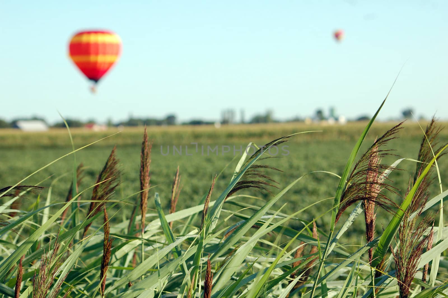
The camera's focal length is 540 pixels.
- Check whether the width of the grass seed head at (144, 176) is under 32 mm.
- yes
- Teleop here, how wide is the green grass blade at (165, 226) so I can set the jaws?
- 17 mm
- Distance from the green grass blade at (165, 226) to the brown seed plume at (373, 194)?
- 436 mm
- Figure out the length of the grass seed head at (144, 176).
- 230 mm
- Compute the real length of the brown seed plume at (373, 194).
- 250 mm
